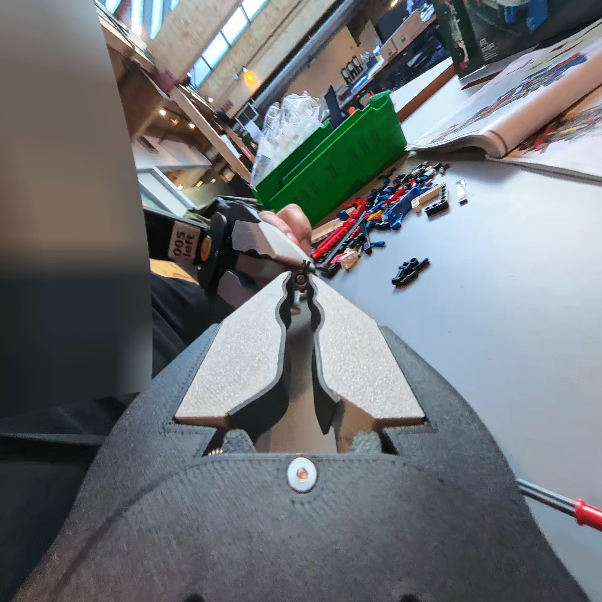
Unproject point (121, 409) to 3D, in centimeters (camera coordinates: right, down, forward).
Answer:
(-18.6, 11.2, 26.2)

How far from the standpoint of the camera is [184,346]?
1.186 feet

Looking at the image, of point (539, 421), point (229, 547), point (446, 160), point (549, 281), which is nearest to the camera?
point (229, 547)

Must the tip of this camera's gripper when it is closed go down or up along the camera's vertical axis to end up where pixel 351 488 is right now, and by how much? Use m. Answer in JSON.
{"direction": "down", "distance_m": 0.049}

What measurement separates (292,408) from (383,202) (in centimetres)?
30.9

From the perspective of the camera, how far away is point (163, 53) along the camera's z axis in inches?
156.17

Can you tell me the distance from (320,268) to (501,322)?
24.6cm

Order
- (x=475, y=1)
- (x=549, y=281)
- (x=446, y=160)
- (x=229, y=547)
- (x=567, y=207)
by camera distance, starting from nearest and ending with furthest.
(x=229, y=547) → (x=549, y=281) → (x=567, y=207) → (x=446, y=160) → (x=475, y=1)

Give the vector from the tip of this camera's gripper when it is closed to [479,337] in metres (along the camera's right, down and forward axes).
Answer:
(0.110, 0.037, 0.002)

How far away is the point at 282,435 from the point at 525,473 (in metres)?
0.16

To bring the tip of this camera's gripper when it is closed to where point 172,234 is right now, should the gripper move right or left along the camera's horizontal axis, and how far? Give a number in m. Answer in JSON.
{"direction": "left", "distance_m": 0.121}

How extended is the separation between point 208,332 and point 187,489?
0.05m

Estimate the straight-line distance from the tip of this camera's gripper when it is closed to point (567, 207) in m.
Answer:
0.19

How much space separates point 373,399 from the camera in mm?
68

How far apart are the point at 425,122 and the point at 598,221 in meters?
0.50

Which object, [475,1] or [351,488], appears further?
[475,1]

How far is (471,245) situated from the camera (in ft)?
0.69

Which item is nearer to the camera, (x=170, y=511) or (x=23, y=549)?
(x=170, y=511)

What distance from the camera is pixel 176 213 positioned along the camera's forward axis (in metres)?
4.32

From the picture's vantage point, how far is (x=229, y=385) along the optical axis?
7.2 centimetres

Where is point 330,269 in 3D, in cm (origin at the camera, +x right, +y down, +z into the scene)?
(4.1, -4.3, 34.2)

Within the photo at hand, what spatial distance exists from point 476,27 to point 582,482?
0.72 meters

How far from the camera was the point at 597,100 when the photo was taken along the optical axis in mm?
217

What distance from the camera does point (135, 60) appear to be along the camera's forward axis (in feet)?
11.90

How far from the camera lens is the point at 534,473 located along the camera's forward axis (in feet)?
0.34

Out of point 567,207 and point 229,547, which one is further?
point 567,207

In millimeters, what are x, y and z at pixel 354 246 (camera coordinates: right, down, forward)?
(71, -73, 339)
